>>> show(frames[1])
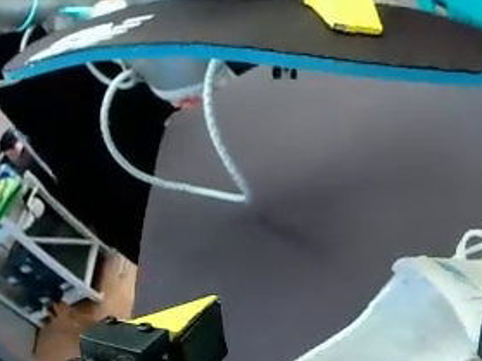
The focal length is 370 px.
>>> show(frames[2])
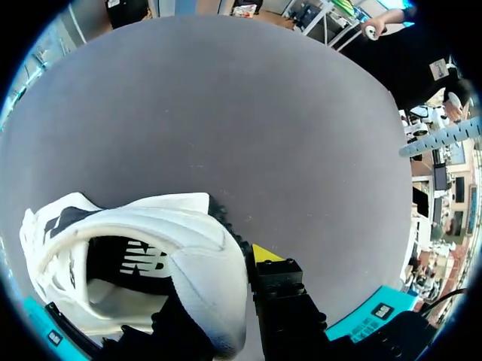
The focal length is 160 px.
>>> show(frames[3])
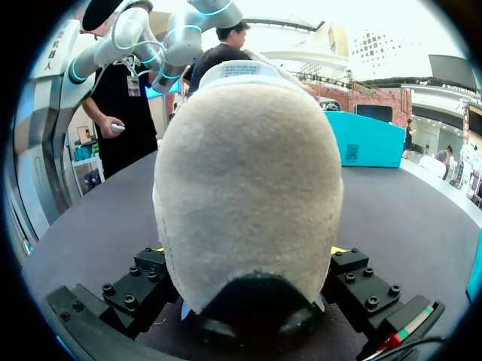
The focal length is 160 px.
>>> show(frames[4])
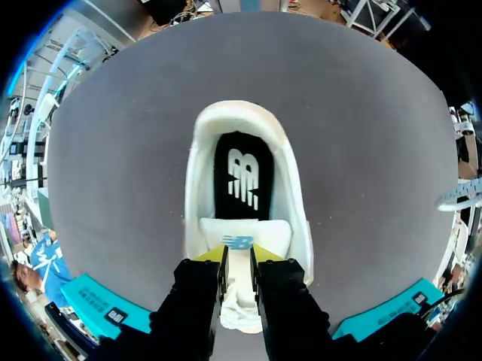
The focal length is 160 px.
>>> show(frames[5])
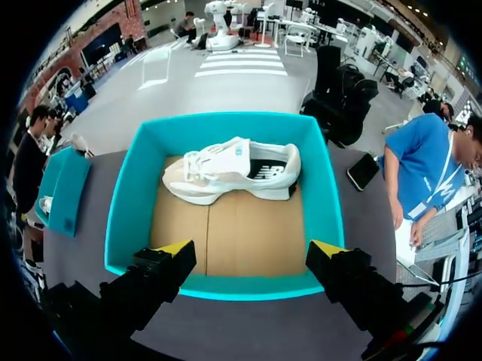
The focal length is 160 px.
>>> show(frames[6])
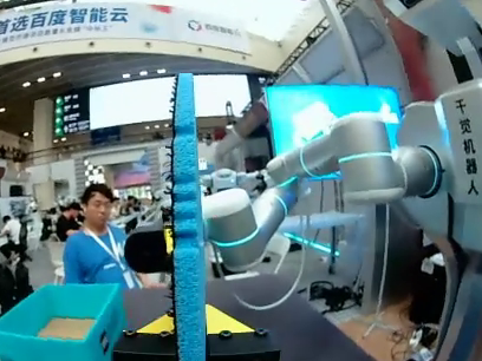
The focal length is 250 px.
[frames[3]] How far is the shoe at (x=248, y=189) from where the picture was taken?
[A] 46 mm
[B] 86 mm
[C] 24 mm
[A] 46 mm
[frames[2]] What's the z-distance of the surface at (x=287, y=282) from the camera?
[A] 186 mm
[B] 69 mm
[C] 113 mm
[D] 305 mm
[B] 69 mm
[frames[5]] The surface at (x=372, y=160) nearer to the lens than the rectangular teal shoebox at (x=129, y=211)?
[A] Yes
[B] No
[B] No
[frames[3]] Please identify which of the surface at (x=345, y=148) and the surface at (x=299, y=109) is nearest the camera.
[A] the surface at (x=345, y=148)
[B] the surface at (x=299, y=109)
[B] the surface at (x=299, y=109)
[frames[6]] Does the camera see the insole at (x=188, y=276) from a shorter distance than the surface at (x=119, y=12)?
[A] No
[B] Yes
[B] Yes
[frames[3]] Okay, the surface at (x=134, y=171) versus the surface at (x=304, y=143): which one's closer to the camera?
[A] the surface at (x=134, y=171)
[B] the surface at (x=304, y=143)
[B] the surface at (x=304, y=143)
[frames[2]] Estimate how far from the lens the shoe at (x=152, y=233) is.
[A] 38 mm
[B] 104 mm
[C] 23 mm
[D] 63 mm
[D] 63 mm
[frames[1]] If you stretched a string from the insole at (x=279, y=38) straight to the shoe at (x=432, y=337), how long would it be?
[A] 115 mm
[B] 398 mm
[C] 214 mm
[C] 214 mm
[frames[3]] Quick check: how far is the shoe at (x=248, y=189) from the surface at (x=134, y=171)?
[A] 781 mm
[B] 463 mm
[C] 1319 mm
[B] 463 mm
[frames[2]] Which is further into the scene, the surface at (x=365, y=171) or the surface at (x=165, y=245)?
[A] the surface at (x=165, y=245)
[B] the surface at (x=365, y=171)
[B] the surface at (x=365, y=171)
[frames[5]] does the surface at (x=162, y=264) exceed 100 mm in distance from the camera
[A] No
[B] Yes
[A] No
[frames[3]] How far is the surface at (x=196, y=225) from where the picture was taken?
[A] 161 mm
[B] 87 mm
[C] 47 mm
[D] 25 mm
[C] 47 mm
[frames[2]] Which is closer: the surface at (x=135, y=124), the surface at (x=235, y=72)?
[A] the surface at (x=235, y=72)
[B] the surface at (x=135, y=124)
[B] the surface at (x=135, y=124)
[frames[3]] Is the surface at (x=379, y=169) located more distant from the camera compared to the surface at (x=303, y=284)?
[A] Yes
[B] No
[A] Yes
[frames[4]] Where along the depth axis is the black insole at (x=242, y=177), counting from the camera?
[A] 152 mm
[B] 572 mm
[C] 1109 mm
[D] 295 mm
[A] 152 mm
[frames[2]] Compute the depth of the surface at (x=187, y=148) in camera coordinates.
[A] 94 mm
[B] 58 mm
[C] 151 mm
[C] 151 mm
